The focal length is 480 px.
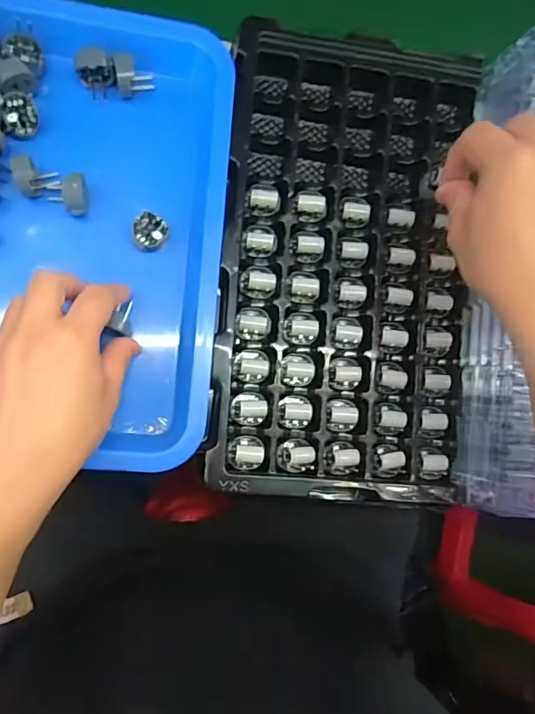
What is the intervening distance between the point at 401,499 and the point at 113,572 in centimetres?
25.1

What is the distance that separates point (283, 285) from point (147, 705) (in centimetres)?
28.8

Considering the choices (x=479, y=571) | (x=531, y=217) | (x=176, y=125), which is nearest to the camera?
(x=531, y=217)

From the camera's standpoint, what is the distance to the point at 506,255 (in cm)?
29.5

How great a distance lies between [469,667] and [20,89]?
4.167 ft

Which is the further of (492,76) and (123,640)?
(492,76)

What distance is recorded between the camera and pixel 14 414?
269mm

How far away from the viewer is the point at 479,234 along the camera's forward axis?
30.5cm

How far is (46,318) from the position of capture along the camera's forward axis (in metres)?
0.295

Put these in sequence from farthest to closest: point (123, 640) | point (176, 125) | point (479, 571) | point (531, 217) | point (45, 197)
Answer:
point (479, 571) > point (176, 125) > point (45, 197) > point (123, 640) > point (531, 217)

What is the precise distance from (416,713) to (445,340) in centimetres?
25.9

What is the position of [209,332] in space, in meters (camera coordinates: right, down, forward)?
(-0.043, -0.018, 0.352)

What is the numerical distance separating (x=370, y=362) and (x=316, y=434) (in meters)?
0.071

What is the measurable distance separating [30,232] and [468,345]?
364mm

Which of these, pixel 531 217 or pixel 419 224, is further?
pixel 419 224

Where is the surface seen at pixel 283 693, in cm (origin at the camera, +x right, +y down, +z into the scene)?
(0.9, 20.8, 29.3)

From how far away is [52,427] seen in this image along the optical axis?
0.271m

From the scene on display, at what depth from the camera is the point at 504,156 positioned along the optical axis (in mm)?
287

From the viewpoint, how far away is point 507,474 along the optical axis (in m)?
0.373

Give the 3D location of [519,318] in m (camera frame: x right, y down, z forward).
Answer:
(0.150, -0.023, 0.297)

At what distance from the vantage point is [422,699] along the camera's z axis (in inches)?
11.69

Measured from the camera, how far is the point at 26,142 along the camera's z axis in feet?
1.199
